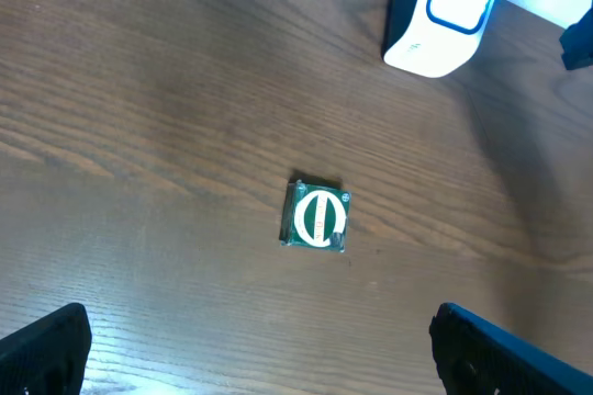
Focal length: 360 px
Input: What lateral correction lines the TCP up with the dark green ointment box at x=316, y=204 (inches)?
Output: 2.3 to the right
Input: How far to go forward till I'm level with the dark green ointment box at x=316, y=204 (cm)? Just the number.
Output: 25.0
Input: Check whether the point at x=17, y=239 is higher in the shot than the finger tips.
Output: yes
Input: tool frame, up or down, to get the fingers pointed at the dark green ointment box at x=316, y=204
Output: down
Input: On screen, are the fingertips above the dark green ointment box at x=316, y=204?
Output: no
